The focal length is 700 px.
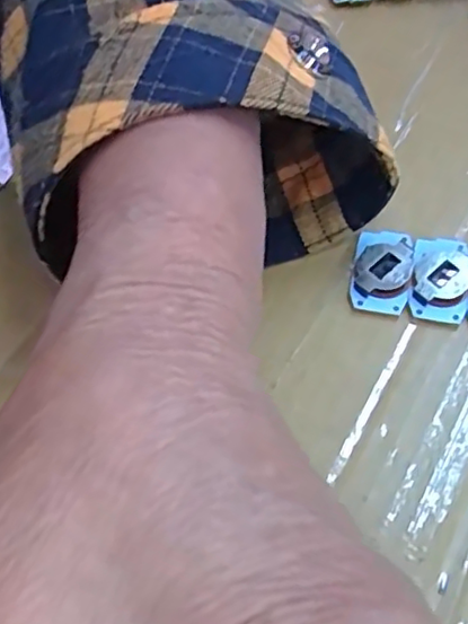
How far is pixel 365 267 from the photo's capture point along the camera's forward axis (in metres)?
0.21

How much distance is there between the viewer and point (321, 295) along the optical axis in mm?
216

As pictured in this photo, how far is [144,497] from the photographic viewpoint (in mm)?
98

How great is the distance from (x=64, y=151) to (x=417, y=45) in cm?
17.1

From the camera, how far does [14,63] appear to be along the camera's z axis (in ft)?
0.69

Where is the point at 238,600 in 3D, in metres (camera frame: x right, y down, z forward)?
(0.001, 0.036, 0.090)

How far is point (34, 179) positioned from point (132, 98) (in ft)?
0.10

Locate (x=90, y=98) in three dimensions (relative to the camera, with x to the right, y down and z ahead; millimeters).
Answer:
(-33, -50, 164)

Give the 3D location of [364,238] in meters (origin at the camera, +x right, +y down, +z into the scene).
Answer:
(0.043, -0.024, 0.223)

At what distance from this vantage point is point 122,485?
0.324ft

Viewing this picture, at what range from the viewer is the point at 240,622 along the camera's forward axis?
0.291 ft

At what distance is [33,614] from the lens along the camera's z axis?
0.296 ft

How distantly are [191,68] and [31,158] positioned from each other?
0.04 meters

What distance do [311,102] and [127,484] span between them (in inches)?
4.40

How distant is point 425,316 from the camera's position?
0.686 ft

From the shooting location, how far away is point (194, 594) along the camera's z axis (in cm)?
9.1
